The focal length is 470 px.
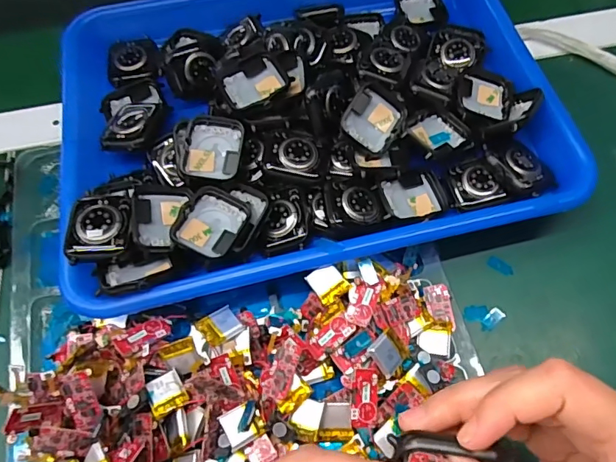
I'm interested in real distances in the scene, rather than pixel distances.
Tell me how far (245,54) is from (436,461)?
0.847 feet

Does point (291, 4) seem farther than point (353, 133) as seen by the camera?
Yes

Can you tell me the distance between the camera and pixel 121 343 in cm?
26.2

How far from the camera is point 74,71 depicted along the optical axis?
34.3cm

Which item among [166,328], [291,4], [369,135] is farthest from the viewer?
[291,4]

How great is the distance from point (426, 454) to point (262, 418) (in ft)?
0.346

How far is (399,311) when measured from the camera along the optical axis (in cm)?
26.7

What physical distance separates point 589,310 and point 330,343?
165mm

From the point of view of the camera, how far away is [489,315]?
0.288m

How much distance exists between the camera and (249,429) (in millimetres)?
249

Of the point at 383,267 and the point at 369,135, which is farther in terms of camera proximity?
the point at 369,135

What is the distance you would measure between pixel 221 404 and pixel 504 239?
0.202m

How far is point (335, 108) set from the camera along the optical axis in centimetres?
31.0

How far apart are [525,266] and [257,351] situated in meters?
0.176

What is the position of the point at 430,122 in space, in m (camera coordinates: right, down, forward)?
(0.084, -0.074, 0.319)

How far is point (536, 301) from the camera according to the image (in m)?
0.290

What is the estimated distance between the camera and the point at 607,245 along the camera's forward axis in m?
0.304

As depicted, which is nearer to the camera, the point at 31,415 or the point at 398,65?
the point at 31,415

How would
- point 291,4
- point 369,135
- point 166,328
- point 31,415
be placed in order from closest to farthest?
point 31,415 → point 166,328 → point 369,135 → point 291,4

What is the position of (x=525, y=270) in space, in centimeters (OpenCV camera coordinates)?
(14.0, 2.6, 29.9)

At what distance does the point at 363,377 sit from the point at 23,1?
5.784 ft

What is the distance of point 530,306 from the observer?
11.36 inches

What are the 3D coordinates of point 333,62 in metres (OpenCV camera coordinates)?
(0.018, -0.121, 0.337)
